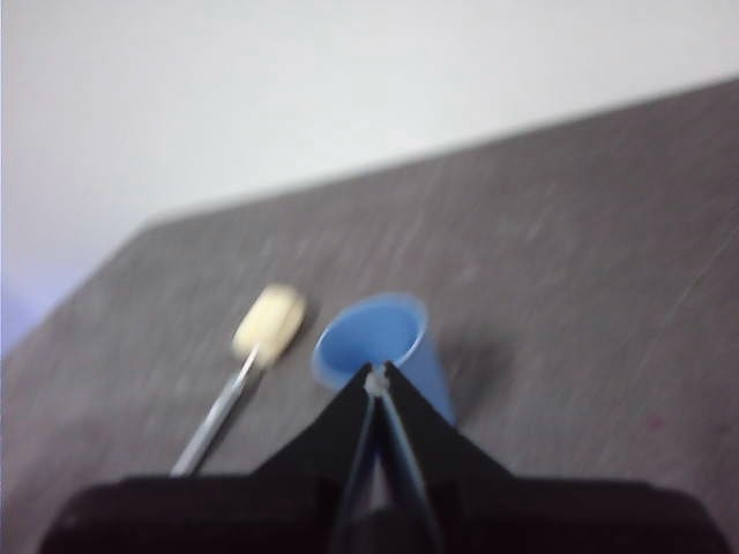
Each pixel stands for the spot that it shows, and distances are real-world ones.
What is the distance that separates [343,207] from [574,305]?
45.5 centimetres

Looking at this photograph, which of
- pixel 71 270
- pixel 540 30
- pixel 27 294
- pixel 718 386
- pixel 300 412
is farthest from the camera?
pixel 27 294

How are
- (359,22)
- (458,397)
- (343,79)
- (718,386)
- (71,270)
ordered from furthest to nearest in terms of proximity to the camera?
1. (71,270)
2. (343,79)
3. (359,22)
4. (458,397)
5. (718,386)

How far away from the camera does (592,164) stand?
0.637m

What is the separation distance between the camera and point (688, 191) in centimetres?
52.4

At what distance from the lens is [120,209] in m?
1.080

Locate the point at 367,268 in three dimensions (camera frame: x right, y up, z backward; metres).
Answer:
(-0.014, 0.009, -0.653)

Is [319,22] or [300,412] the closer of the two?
[300,412]

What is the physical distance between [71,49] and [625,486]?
1.066 meters

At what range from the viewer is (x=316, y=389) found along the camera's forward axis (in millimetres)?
506

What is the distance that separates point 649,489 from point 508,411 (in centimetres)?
36.4

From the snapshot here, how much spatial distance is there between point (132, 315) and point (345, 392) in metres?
0.798

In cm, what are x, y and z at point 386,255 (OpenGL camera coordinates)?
(1.0, 2.5, -65.8)

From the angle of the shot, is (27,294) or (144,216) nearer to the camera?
(144,216)

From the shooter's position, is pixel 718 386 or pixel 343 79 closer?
pixel 718 386

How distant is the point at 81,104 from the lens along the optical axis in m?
0.942

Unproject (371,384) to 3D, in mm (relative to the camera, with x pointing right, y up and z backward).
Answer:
(-2, -24, -113)

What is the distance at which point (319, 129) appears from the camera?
0.851 meters

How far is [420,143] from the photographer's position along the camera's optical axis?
82.1cm

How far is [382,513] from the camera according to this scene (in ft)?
0.227

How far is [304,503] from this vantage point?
2.01 inches

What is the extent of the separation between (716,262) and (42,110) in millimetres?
1095

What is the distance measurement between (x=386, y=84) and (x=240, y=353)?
0.446m
